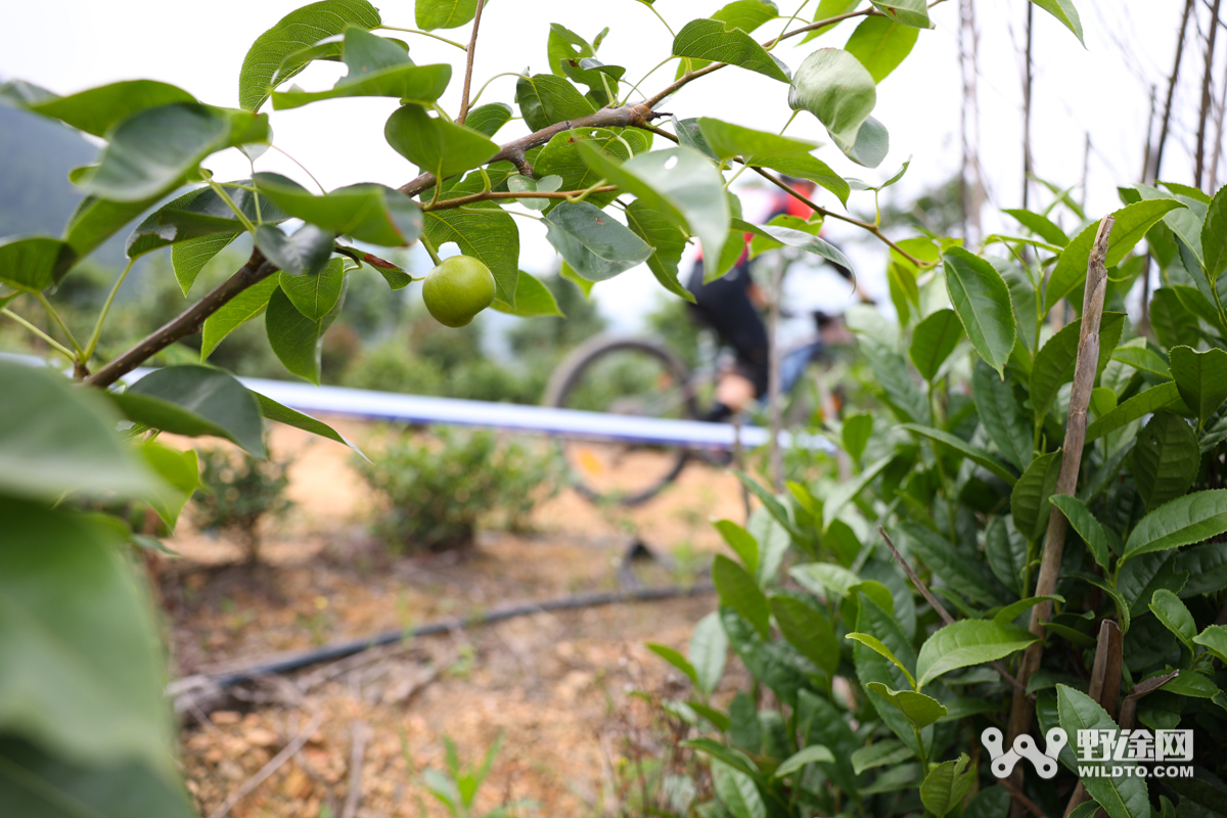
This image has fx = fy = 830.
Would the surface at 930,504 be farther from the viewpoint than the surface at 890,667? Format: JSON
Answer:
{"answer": true}
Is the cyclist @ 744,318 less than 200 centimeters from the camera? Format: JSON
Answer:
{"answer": false}
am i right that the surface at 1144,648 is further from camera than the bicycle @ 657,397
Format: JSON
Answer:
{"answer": false}
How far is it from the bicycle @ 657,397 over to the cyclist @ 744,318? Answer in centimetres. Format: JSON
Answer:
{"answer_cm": 65.2}
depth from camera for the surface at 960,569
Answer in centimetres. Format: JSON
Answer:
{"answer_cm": 67.2}
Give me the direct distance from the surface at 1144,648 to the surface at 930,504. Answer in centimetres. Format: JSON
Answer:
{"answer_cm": 21.1}
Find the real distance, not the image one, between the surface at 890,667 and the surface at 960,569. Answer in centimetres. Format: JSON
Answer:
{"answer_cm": 10.1}
